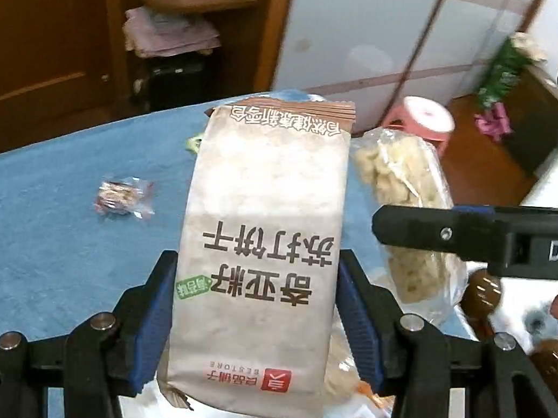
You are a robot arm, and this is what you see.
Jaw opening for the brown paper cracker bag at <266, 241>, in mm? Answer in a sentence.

Measured across, the brown paper cracker bag at <266, 241> comes to 54 mm.

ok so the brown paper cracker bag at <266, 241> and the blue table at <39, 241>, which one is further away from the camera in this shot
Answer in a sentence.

Of the brown paper cracker bag at <266, 241> and the blue table at <39, 241>, the one farther from the camera is the blue table.

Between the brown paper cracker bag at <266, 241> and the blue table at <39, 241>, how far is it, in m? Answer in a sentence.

The blue table at <39, 241> and the brown paper cracker bag at <266, 241> sit about 0.401 m from each other.

